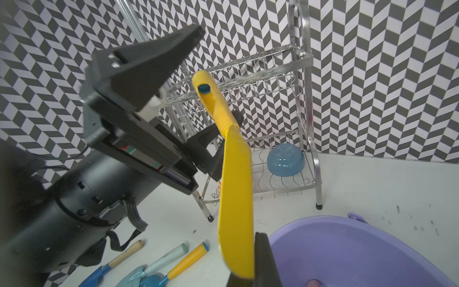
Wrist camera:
[INFO] farther from camera (the blue fork near (189, 258) vs the wooden handle near (121, 255)): the wooden handle
[INFO] the blue bowl near (286, 158) width, estimated: 10.5 cm
